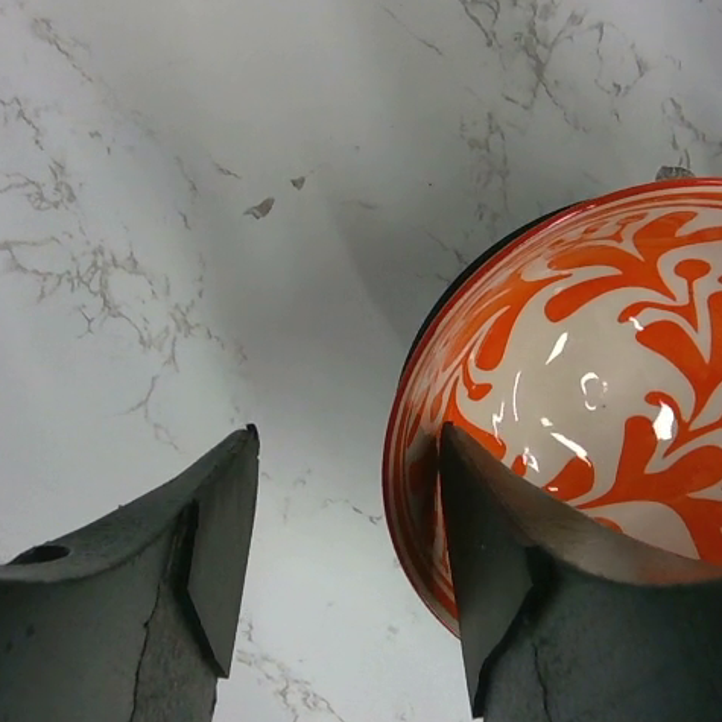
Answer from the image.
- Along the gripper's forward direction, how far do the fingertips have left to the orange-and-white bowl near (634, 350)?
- The orange-and-white bowl near (634, 350): 22mm.
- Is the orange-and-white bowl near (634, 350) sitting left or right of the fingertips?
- Right!
